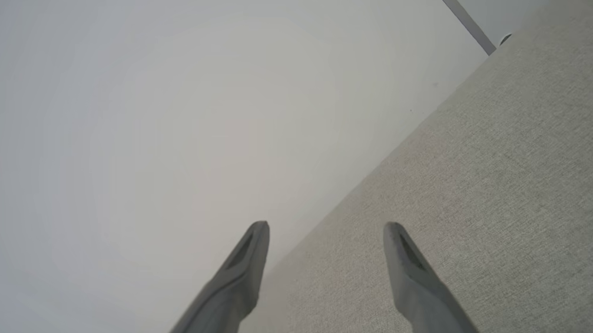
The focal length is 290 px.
<question>From where this photo was taken, how far away is the spot at pixel (506, 286)?</question>
<answer>6.3 inches, roughly.</answer>
<question>Please compare the spot at pixel (257, 3) and the spot at pixel (422, 190) and say which is nearer to the camera.</question>
<answer>That would be the spot at pixel (422, 190).</answer>
<question>Find the distance between the spot at pixel (315, 60) and the camera.</question>
<answer>Depth: 21.7 inches.</answer>
<question>please estimate depth for the spot at pixel (355, 305)</question>
<answer>Close to 10.3 inches.</answer>
<question>Distance of the spot at pixel (367, 27) from the lens?</question>
<answer>Approximately 20.5 inches.</answer>
<question>how far apart the spot at pixel (257, 3) and the spot at pixel (143, 232)</question>
<answer>It's about 23.4 inches.</answer>
<question>The spot at pixel (143, 232) is how far from the camera?</question>
<answer>The camera is 29.7 inches from the spot at pixel (143, 232).</answer>
